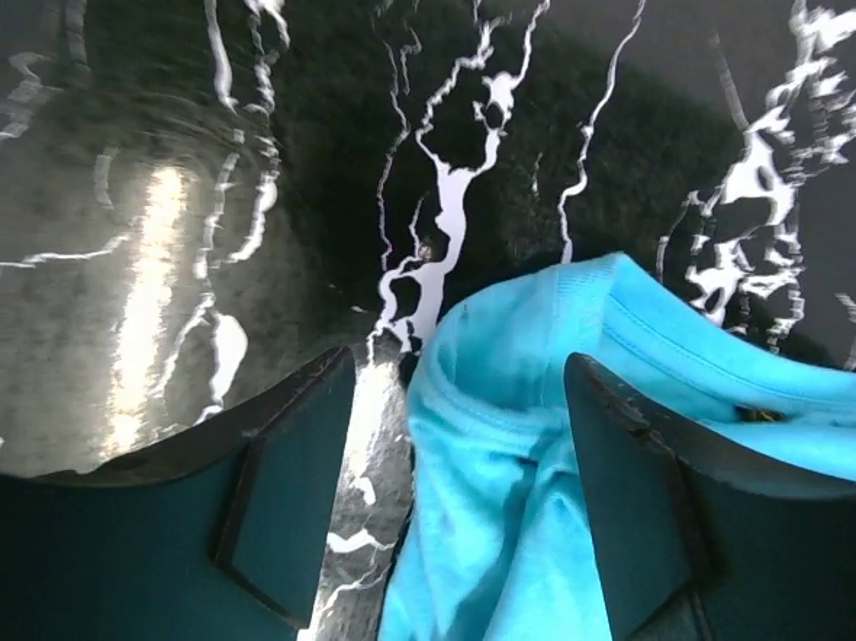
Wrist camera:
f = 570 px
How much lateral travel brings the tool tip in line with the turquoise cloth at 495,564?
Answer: 11 millimetres right
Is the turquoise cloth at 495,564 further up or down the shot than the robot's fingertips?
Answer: down
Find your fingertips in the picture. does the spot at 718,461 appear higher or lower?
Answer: lower
